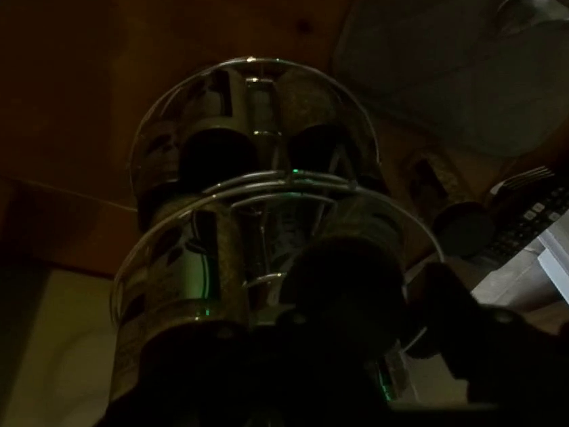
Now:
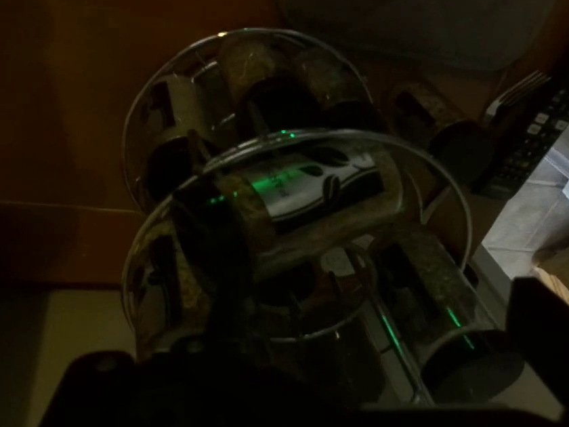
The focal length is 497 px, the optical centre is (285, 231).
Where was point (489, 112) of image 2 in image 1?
[492, 191]
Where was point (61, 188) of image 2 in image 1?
[92, 180]
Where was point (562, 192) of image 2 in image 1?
[537, 259]
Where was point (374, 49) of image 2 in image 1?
[405, 118]
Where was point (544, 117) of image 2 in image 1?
[541, 207]
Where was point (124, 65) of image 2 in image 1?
[180, 86]
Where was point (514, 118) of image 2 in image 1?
[513, 200]
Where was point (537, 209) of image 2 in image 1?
[511, 270]
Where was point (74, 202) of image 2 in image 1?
[99, 195]
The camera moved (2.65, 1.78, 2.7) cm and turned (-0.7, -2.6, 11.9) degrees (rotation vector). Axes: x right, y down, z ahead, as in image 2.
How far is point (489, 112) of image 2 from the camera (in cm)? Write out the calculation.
Match in image 1: (492, 191)
Lens distortion: small
With the camera's turn undone = (492, 191) rotated by (0.7, 2.6, -11.9) degrees = (505, 139)
Parallax in y = 139 - 112 = 27 px
Pixels from centre = 139 - 231 = -92 px
Depth = (focal length * move down - pixels from centre * move ahead) / parallax = (497 * 1.78 - (-92) * 2.7) / 27 = (884.66 - (-248.4)) / 27 = 1133.06 / 27 = 42.0 cm
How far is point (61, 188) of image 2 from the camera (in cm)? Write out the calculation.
Match in image 1: (92, 180)
Lens distortion: small
With the camera's turn undone = (92, 180) rotated by (0.7, 2.6, -11.9) degrees = (110, 213)
Parallax in x = 110 - 61 = 49 px
Pixels from centre = 110 - 285 = -175 px
Depth = (focal length * move right - pixels from centre * move ahead) / parallax = (497 * 2.65 - (-175) * 2.7) / 49 = (1317.05 - (-472.5)) / 49 = 1789.55 / 49 = 36.5 cm
